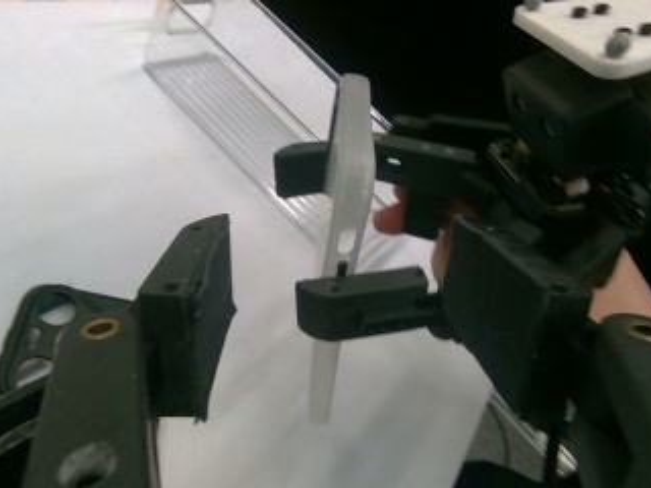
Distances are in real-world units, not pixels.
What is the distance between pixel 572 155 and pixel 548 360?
0.347 ft

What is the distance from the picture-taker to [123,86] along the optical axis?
35.1 cm

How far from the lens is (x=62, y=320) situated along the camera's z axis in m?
0.224

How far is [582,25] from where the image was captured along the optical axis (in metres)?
0.155

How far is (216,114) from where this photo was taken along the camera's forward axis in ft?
1.274

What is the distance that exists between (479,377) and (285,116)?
29.6cm

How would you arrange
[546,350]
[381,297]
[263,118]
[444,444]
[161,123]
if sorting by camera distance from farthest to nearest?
[263,118]
[161,123]
[444,444]
[381,297]
[546,350]

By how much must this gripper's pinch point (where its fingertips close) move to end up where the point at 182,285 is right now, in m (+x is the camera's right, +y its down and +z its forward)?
(-0.027, 0.005, -0.038)

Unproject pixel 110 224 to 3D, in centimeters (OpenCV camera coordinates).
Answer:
(-13.8, -1.2, 27.4)

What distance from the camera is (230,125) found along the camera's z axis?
15.37 inches

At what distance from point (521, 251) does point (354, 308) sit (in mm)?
59

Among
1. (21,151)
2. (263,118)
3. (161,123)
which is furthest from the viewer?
(263,118)

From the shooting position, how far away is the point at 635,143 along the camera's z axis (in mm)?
150

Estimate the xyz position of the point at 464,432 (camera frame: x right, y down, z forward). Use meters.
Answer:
(0.101, 0.137, 0.328)

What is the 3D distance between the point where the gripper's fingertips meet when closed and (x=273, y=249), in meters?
0.225

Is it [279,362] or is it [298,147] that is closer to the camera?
[298,147]

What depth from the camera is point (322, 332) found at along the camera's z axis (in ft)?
0.449

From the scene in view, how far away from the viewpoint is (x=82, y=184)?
280 mm

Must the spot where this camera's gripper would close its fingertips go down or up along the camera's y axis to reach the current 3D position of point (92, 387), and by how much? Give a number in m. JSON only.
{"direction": "down", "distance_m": 0.017}

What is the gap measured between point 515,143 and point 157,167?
0.795 ft

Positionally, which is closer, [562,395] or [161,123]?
[562,395]

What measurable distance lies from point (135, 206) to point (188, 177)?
5.2cm

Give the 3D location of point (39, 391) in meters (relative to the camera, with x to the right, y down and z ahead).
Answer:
(-0.044, 0.023, 0.065)

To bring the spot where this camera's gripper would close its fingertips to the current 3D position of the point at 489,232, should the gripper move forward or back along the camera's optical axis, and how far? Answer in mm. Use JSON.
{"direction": "back", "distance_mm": 19}

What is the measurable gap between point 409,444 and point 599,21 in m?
0.255

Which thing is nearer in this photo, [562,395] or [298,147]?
[562,395]

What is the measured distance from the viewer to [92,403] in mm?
54
